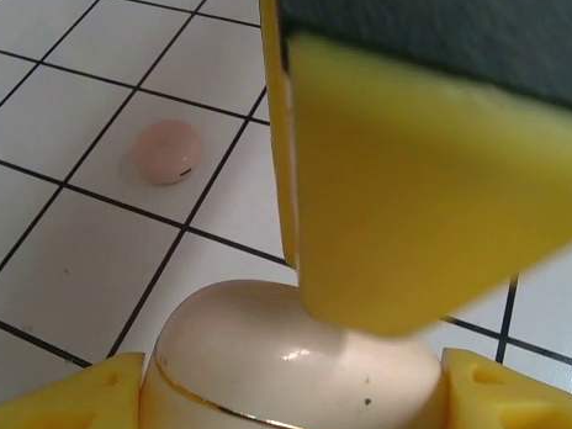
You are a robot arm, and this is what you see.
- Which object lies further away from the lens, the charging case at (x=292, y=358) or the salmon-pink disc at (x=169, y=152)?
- the salmon-pink disc
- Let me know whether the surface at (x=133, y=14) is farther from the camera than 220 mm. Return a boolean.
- true
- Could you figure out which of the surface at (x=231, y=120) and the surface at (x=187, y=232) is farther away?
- the surface at (x=231, y=120)
